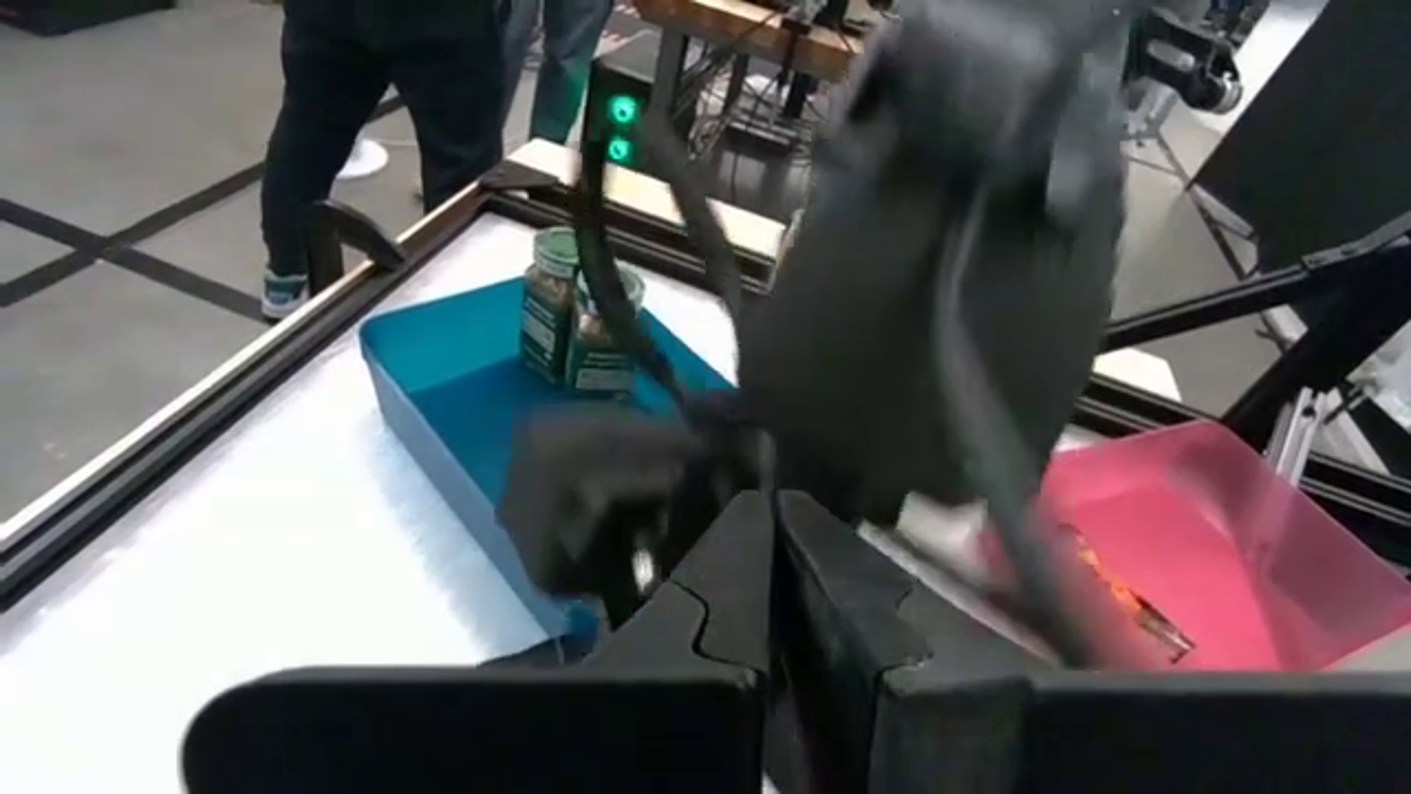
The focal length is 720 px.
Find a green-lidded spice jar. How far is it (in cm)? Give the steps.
Location: (545, 318)
Edge pixels: (542, 372), (553, 227)
Size in pixels = √((553 − 542)² + (372 − 227)²) = 145 px
Physical size ≈ 10.7 cm
Depth = focal length × physical size / size in pixels = 720 × 10.7 / 145 = 53.1 cm
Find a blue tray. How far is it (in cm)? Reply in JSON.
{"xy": [453, 382], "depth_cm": 51.8}
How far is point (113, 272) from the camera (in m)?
1.738
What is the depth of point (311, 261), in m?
0.591
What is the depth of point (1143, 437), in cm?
55.9
